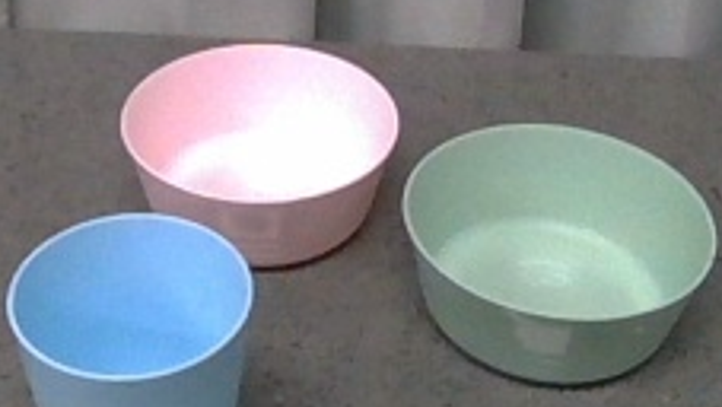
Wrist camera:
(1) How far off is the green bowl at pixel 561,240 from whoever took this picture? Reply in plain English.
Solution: In camera coordinates, the green bowl at pixel 561,240 has a depth of 0.544 meters.
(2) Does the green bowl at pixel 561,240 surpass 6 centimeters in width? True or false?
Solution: True
